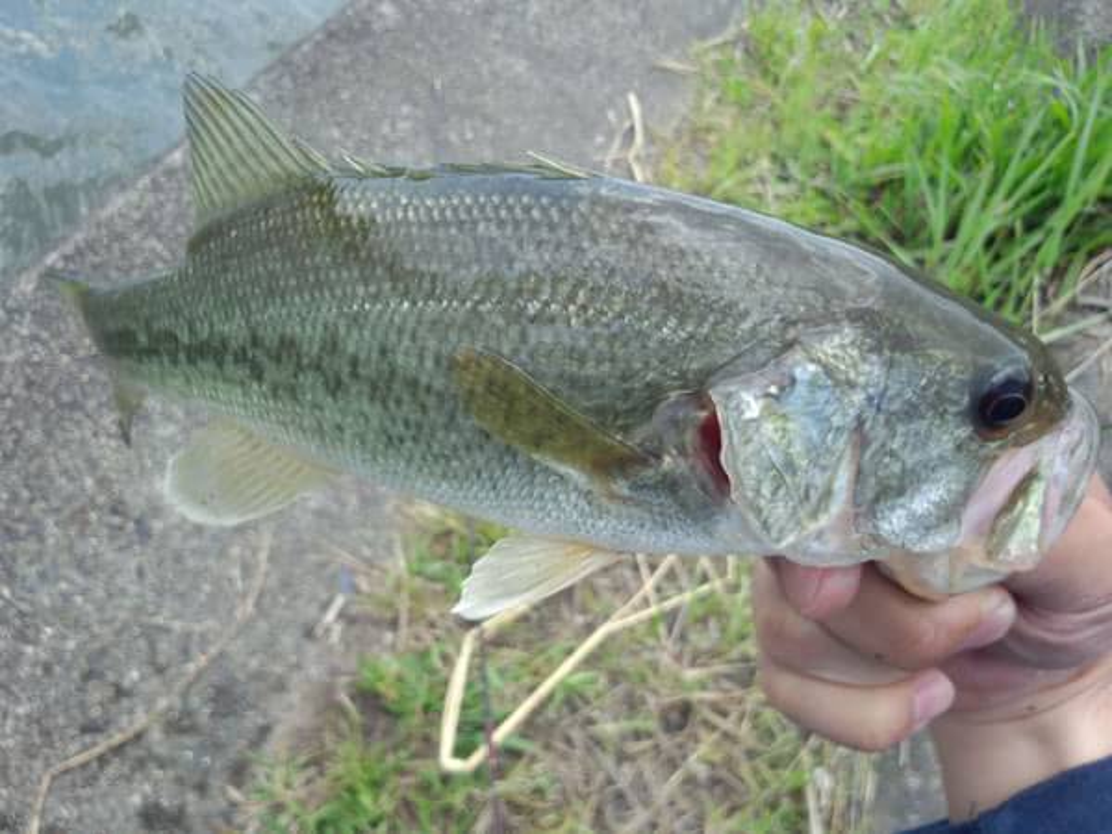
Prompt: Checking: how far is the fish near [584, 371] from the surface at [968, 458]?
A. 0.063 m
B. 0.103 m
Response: B

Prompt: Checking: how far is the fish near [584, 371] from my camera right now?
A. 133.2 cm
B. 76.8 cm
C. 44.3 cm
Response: C

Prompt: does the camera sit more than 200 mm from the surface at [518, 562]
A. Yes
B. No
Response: A

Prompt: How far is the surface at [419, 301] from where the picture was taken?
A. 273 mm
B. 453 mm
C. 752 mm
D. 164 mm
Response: B

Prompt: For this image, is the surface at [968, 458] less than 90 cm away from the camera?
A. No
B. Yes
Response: B

